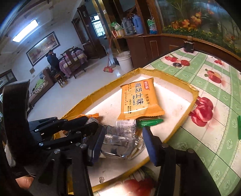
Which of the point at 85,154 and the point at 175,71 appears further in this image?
the point at 175,71

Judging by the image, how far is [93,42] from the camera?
9.318 feet

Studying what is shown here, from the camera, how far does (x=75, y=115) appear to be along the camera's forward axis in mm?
219

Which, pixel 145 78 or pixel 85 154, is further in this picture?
pixel 145 78

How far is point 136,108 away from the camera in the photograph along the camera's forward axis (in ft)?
0.506

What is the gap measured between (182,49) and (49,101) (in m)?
3.227

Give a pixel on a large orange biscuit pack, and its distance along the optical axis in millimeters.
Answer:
[138,99], 165 millimeters

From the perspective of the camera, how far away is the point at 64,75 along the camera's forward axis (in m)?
2.852

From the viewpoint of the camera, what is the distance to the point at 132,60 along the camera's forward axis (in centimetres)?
162.9

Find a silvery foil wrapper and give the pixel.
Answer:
[119,134]

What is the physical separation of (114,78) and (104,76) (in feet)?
1.225

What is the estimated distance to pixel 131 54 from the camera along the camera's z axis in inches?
59.78

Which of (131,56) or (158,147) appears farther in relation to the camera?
(131,56)

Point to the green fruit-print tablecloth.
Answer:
[210, 84]

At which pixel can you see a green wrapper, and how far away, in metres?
[149, 121], 0.158 metres

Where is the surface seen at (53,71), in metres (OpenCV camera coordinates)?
(-2.898, -1.336, 2.935)

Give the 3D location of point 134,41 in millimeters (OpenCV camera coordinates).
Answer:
(182, -994, 1244)

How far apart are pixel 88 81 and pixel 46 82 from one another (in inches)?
106.39

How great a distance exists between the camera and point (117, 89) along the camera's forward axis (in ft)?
0.839

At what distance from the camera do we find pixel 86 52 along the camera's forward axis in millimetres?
3602

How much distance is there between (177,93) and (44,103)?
139.66 inches
